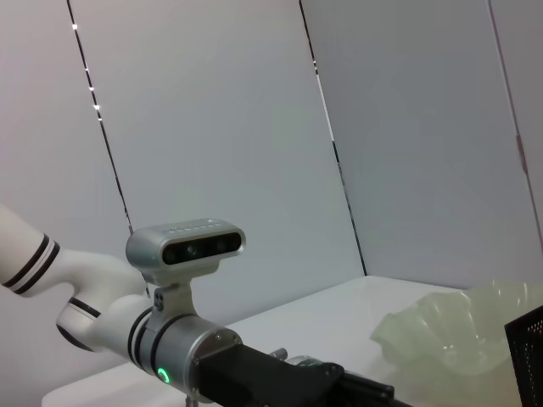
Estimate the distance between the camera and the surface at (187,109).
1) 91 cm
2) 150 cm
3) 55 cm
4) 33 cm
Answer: 1
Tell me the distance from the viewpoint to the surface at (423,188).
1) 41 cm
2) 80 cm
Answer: 2
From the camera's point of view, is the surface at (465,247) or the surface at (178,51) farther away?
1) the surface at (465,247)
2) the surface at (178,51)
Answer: 2
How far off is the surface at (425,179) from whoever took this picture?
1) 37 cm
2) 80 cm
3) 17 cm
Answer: 2
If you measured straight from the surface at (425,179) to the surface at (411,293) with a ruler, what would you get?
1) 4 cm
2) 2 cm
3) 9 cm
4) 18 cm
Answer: 4
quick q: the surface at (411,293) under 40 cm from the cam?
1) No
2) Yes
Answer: 1
